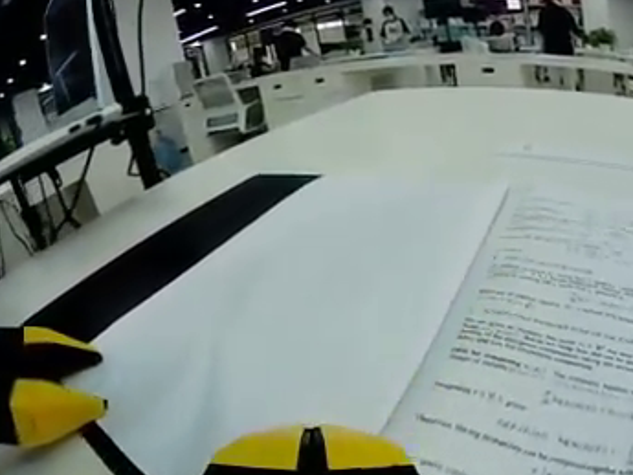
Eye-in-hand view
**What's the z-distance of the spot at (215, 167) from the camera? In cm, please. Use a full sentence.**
The spot at (215, 167) appears at a camera distance of 55.8 cm.

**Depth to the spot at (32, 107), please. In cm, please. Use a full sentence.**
The depth of the spot at (32, 107) is 432.1 cm.

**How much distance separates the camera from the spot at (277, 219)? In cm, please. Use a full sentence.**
The distance between the lens and the spot at (277, 219) is 31.5 cm.

